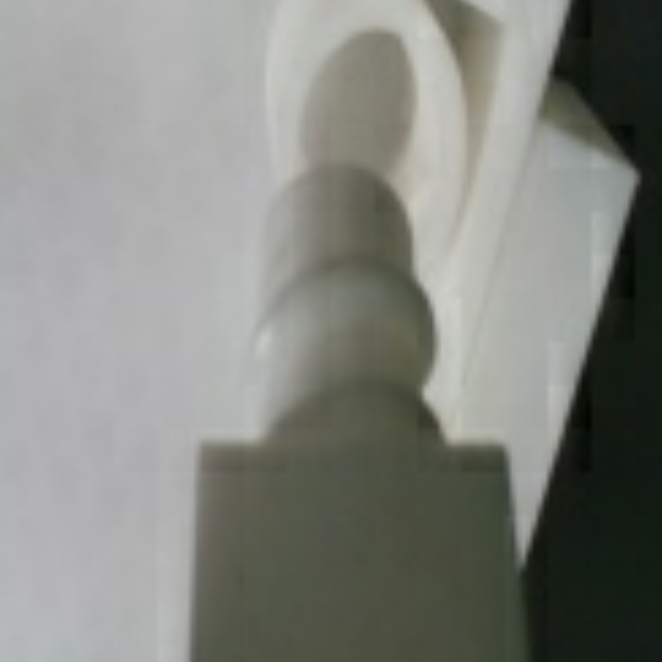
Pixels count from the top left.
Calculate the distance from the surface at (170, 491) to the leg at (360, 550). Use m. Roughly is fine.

0.11 m.

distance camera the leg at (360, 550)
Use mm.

78 mm.

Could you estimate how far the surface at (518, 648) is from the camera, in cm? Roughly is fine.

8 cm.

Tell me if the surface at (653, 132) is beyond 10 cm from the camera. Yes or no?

Yes.

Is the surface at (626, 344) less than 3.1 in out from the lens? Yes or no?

No.

